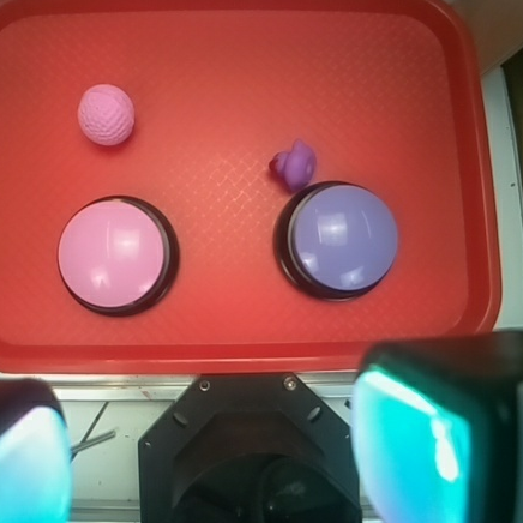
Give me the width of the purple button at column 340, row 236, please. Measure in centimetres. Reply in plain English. 7.4 cm wide.
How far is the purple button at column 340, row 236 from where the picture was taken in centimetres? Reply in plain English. Somewhere near 26.1 cm.
